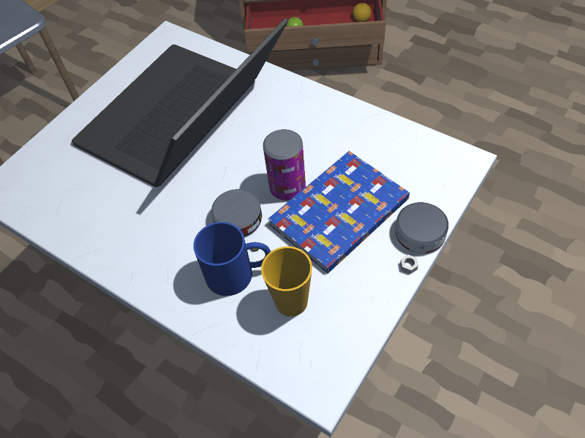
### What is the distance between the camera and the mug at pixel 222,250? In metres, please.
1.001 m

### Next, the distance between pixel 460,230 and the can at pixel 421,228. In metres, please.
1.123 m

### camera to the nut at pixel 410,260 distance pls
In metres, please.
0.985 m

